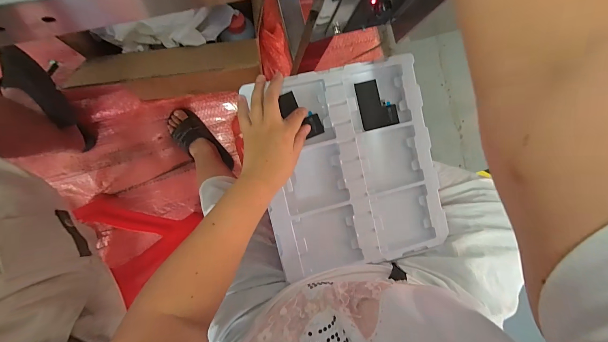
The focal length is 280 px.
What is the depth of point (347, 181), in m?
0.427
